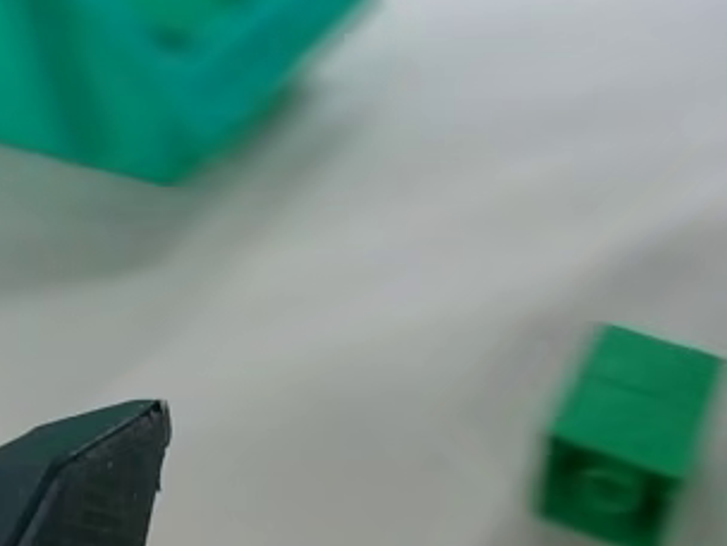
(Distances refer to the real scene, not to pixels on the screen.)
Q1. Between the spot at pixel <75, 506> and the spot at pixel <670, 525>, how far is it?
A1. approx. 153 mm

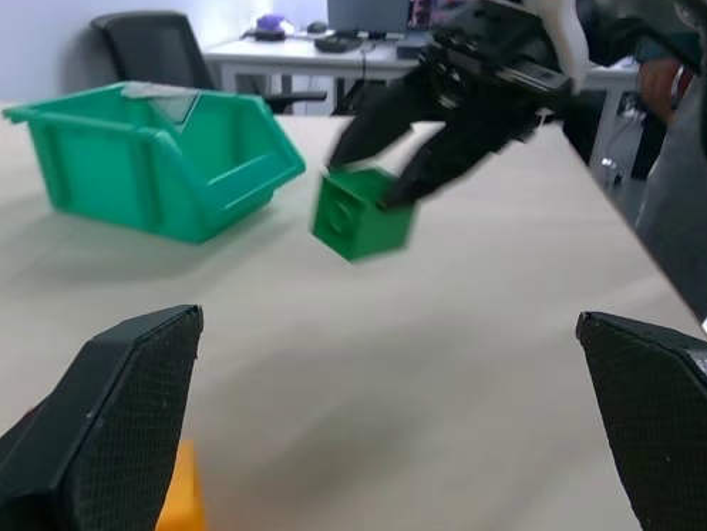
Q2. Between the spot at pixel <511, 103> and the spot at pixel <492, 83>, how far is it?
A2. approx. 13 mm

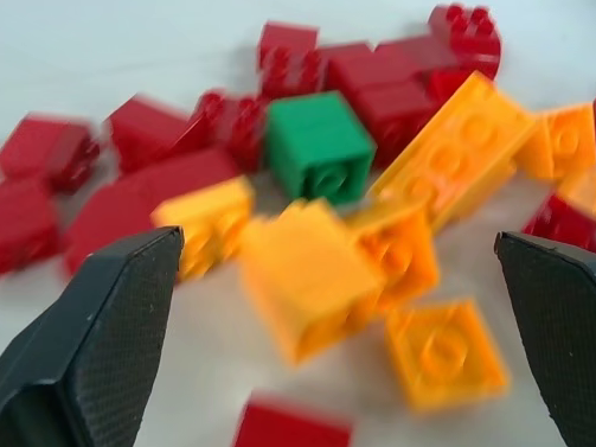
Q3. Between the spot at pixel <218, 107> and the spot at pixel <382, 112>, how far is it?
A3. approx. 67 mm

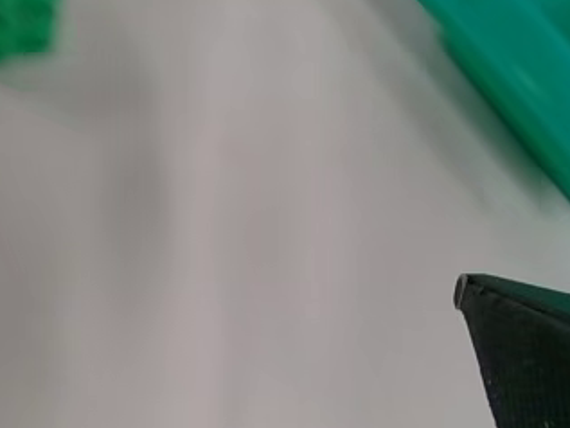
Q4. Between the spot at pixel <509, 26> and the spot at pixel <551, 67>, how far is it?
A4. approx. 21 mm

